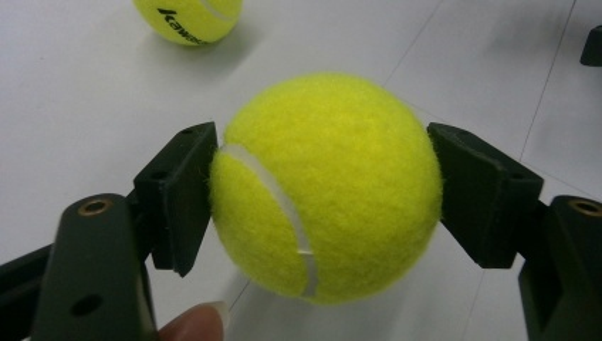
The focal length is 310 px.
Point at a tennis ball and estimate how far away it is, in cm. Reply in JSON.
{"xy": [324, 182], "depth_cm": 7.5}
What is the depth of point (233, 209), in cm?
8.5
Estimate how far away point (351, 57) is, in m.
0.212
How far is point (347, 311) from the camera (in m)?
0.135
